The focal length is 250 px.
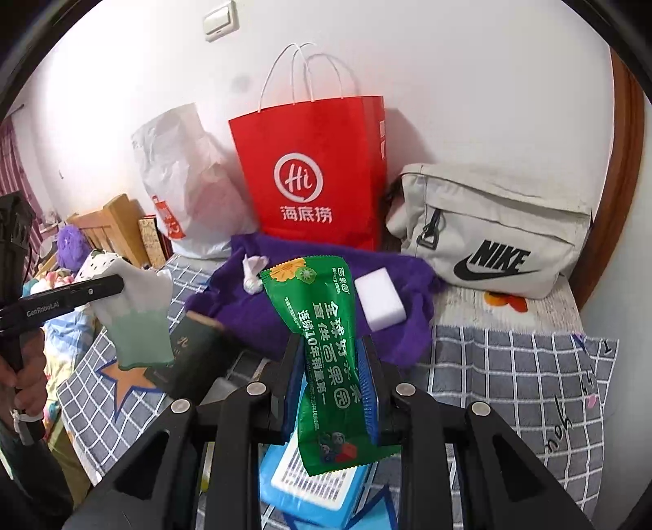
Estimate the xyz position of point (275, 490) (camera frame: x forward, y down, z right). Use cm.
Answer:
(15.3, 18.1, -4.8)

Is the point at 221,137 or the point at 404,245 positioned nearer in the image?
the point at 404,245

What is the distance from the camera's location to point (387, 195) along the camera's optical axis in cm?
42.2

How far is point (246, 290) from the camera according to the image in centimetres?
40.9

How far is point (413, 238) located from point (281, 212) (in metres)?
0.23

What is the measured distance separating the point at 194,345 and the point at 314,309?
0.739 feet

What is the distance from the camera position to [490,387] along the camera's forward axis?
9.57 inches

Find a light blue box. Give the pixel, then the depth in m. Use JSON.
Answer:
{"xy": [310, 485], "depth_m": 0.155}

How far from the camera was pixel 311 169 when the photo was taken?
35.1 cm

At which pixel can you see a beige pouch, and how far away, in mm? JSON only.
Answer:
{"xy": [497, 228], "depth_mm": 292}

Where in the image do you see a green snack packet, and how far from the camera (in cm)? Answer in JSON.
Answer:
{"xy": [326, 351], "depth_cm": 11.9}

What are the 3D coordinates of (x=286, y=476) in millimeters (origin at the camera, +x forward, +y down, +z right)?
(163, 170, -38)

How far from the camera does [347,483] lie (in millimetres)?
154

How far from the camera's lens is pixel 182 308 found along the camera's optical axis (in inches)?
16.08

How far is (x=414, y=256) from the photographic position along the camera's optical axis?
377 mm

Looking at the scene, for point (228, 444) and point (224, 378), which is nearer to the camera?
point (228, 444)

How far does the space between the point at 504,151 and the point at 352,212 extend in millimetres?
301

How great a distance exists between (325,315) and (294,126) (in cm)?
30.4

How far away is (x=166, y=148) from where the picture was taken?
0.32 m

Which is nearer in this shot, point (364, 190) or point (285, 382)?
point (285, 382)
